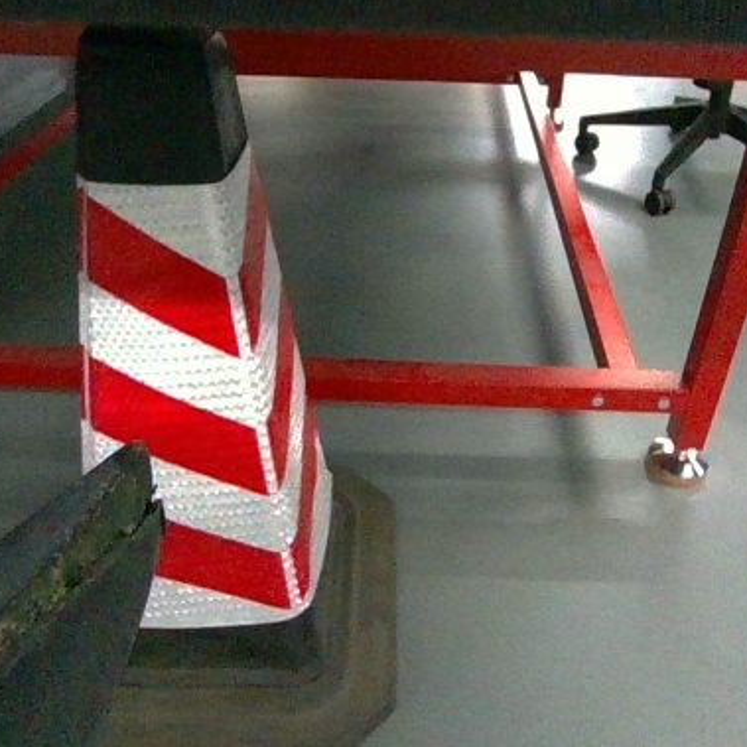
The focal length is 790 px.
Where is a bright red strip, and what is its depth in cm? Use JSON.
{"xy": [131, 265], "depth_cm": 55.6}
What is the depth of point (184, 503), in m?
0.64
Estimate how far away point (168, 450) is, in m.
0.62
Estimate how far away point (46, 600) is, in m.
0.07
